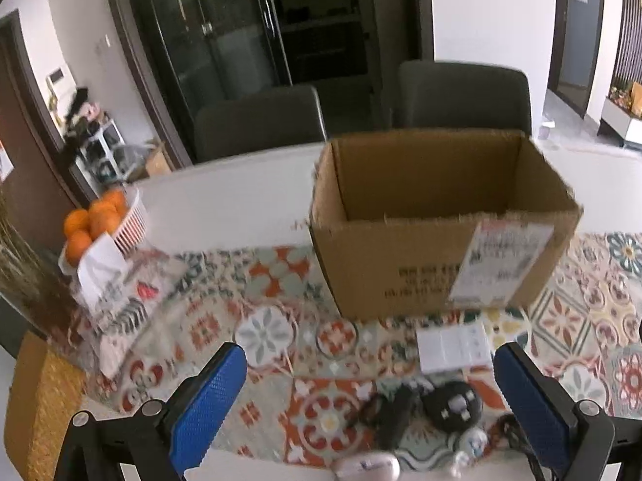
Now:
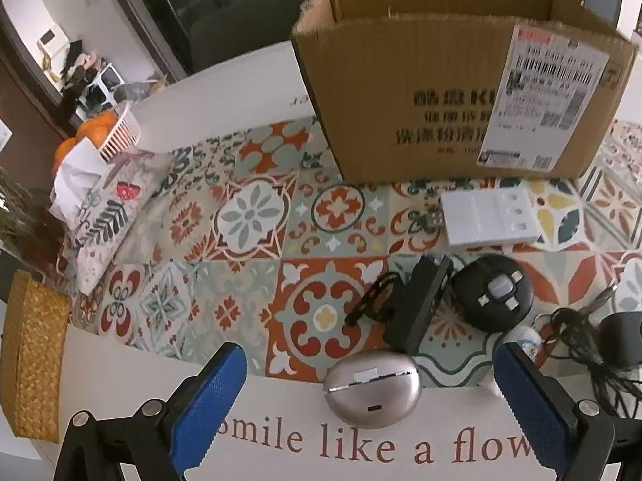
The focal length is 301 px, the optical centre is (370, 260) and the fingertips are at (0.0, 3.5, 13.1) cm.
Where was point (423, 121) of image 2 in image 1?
[405, 284]
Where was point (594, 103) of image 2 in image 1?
[541, 259]
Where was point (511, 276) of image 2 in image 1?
[465, 396]
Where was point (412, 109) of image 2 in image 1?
[397, 277]
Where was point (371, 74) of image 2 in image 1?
[368, 258]
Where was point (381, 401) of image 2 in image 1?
out of view
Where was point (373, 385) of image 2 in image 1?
[367, 470]
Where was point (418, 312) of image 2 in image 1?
[398, 420]
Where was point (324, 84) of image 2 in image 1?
[333, 262]
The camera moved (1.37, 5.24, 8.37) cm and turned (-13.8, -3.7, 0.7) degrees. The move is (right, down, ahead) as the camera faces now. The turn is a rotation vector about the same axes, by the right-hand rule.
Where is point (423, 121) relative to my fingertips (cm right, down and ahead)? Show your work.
In image 1: (405, 284)
Lens distortion: too large to triangulate
Depth ≈ 19.3 cm
Right of the camera ≈ 3.8 cm
Down from the camera ≈ -9.7 cm
From the fingertips = (right, down, depth) − fingertips = (3.8, -9.7, 19.3) − (0.0, 3.5, 13.1) = (3.8, -13.2, 6.2) cm
Would the fingertips close on that exact spot? no
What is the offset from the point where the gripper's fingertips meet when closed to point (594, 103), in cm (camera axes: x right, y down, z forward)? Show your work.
In image 1: (541, 259)
Lens distortion: too large to triangulate
Depth ≈ 15.2 cm
Right of the camera ≈ 16.5 cm
Down from the camera ≈ -11.5 cm
From the fingertips = (right, down, depth) − fingertips = (16.5, -11.5, 15.2) − (0.0, 3.5, 13.1) = (16.5, -15.0, 2.1) cm
Would the fingertips close on that exact spot? no
